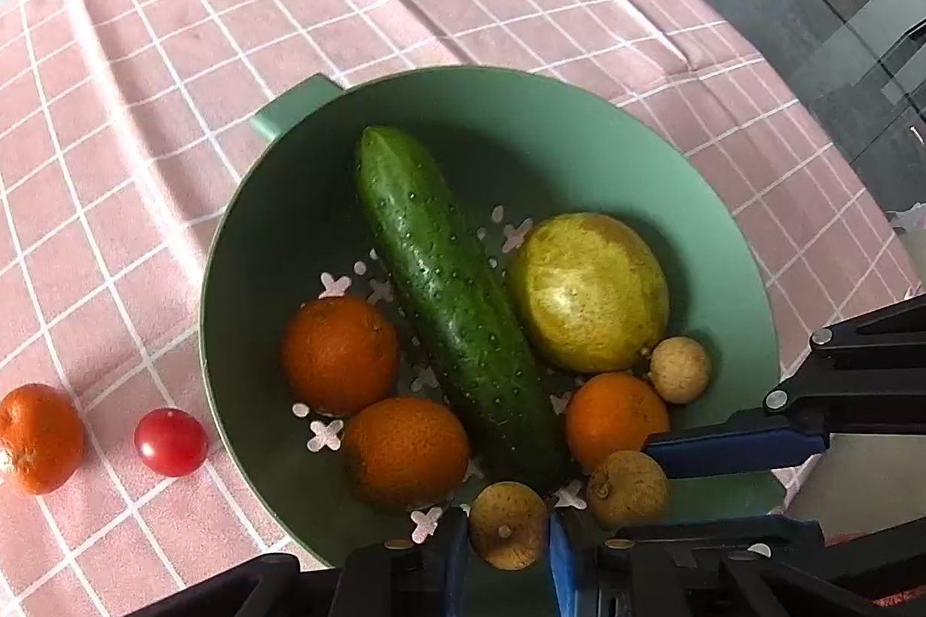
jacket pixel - Not visible
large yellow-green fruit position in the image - column 588, row 292
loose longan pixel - column 678, row 359
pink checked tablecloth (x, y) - column 59, row 187
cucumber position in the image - column 456, row 307
